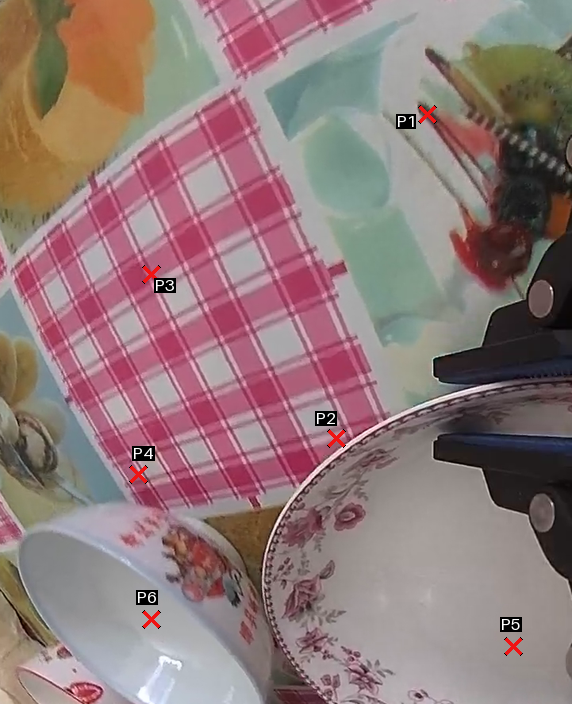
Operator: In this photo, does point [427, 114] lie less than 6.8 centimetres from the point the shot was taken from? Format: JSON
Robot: {"estimate": false}
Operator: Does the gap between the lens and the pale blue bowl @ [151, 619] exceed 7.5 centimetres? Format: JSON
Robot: {"estimate": true}
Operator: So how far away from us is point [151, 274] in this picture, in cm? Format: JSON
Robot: {"estimate_cm": 15.6}
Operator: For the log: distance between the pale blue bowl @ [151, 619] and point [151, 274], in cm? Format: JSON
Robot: {"estimate_cm": 14.7}
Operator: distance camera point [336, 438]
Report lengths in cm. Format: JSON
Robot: {"estimate_cm": 15.0}
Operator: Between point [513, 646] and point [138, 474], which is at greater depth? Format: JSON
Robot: {"estimate": "point [138, 474]"}
